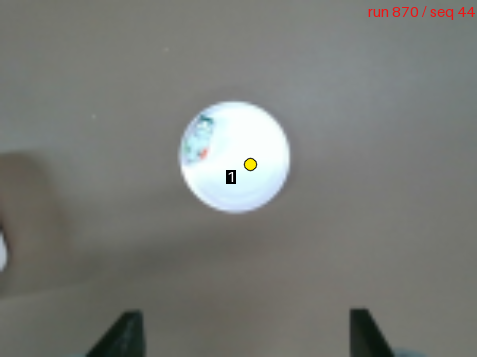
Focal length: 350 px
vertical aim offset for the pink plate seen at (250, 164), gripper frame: 4.9 cm up
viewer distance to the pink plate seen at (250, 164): 60.1 cm
